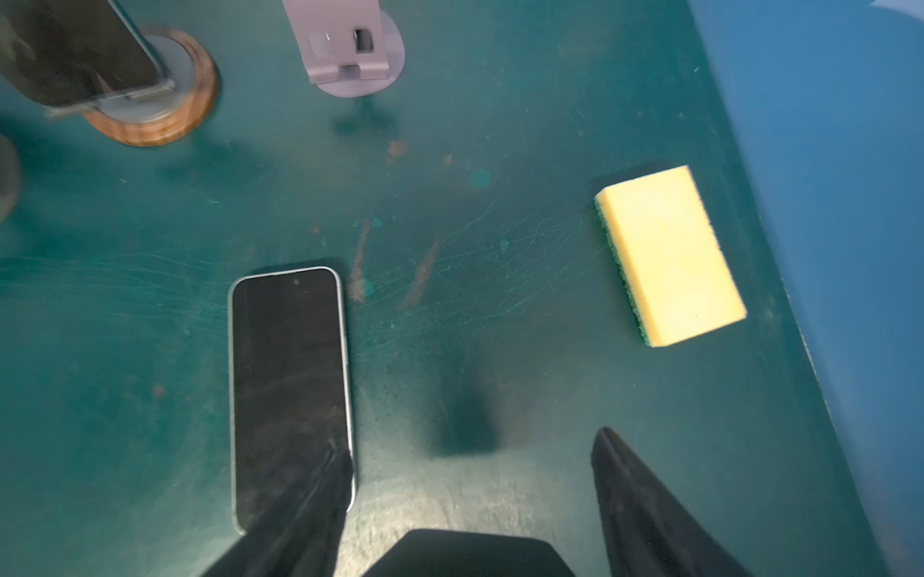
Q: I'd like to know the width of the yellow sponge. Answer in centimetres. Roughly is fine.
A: 7cm
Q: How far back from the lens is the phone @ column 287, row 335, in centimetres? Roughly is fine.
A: 22cm
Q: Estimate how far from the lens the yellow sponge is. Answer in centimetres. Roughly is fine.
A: 23cm
